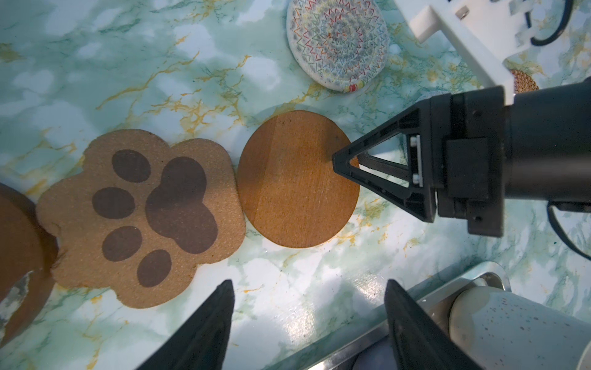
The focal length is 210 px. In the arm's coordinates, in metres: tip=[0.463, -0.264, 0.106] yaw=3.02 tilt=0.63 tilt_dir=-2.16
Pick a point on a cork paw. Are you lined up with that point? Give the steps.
Cork paw: pixel (144, 217)
Where the gripper would land if it went straight down: (273, 245)
Offset right in the image ≈ -0.095 m
Offset up in the image ≈ 0.026 m
Image right, in the arm's axes = (cos(yaw), sin(yaw)) = (cos(3.02), sin(3.02)) = (-0.993, 0.121)
Image up, in the arm's axes = (-sin(yaw), cos(yaw)) = (-0.121, -0.993)
Move = offset right · image right + offset up · image up = -0.095 · (-0.993, 0.121) + 0.026 · (-0.121, -0.993) = (0.091, -0.037) m
Goal = tip + move = (0.463, -0.264) + (0.091, -0.037) = (0.554, -0.301) m
Length of the move = √(0.091² + (-0.037)²) = 0.098 m
Lined up (within 0.02 m)? 0.098 ≥ 0.02, so no
